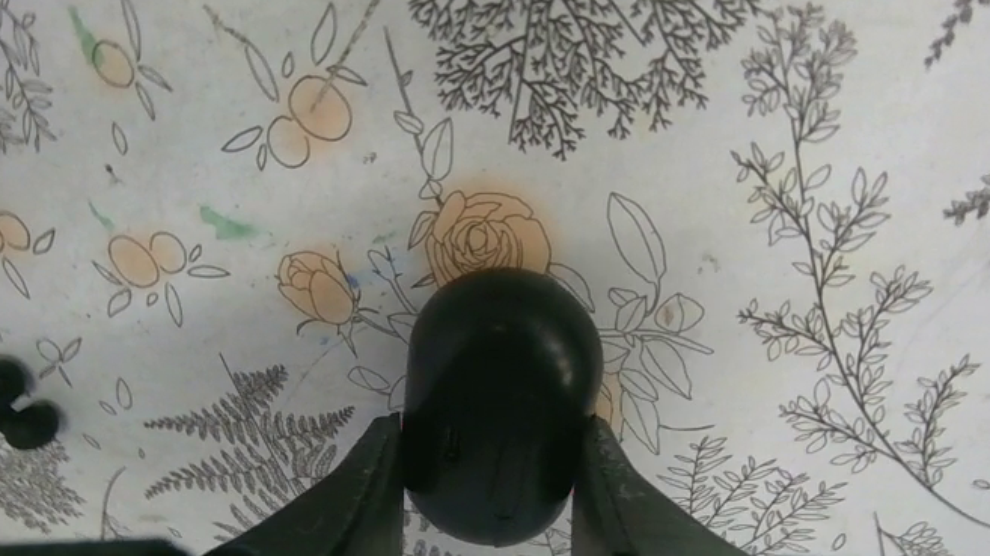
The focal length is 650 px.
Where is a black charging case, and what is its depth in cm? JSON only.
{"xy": [501, 359], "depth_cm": 12.4}
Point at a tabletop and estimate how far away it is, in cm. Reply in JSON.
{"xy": [838, 164], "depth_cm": 11.6}
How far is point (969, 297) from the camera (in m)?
0.125
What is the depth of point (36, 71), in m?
0.128
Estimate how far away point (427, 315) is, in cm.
12.9
